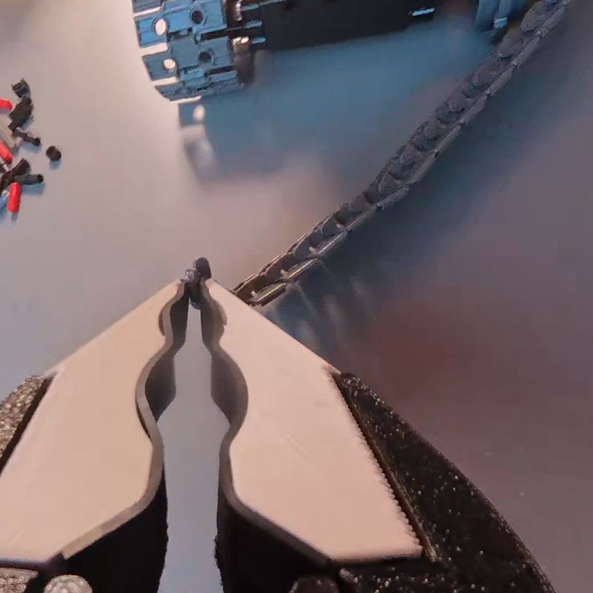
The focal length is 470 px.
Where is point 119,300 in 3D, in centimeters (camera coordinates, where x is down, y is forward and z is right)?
(0.3, 19.9, -8.0)

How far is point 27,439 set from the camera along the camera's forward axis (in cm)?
7.2

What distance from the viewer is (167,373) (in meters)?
0.100

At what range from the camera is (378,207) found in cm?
18.8

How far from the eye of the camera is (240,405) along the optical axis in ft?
0.318

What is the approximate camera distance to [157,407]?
0.318 ft

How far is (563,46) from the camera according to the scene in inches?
8.29

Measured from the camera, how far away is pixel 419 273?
18.5cm

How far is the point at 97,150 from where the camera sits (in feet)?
0.763

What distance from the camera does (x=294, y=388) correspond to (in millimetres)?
94
